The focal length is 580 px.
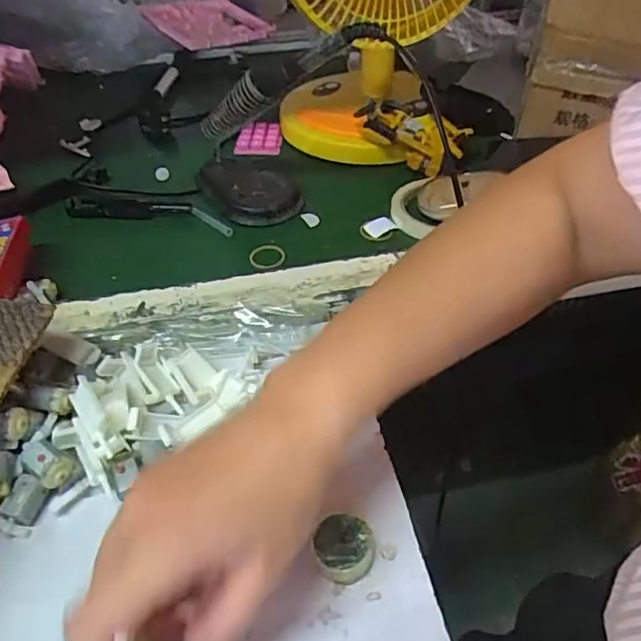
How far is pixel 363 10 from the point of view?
0.522 metres

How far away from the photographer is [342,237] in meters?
0.525

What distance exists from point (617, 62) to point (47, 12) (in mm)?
701

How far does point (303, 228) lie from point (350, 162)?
12.2cm

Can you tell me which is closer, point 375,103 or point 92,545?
point 92,545

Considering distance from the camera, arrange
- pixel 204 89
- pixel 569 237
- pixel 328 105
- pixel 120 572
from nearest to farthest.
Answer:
pixel 120 572, pixel 569 237, pixel 328 105, pixel 204 89

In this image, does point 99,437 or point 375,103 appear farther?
point 375,103

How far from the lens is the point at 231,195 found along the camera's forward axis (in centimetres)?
54.5

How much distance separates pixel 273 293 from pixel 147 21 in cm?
54.9

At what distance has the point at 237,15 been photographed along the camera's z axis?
34.51 inches

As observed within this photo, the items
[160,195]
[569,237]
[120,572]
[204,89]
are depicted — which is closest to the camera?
[120,572]

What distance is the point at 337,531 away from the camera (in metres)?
0.318

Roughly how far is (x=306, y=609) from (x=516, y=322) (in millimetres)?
196

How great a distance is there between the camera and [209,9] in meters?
0.899

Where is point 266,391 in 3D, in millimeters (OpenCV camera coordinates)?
(-26, 34, 277)

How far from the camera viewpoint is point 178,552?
0.226 metres

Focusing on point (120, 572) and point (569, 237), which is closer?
point (120, 572)

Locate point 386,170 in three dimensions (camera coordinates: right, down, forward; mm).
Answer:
(69, -158, 606)

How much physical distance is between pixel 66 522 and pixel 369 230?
1.105 ft

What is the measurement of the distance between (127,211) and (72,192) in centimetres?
6.5

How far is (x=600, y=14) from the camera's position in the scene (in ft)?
1.613

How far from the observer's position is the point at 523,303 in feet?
1.079

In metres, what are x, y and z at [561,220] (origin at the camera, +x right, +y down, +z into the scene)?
(0.130, -0.054, 0.313)
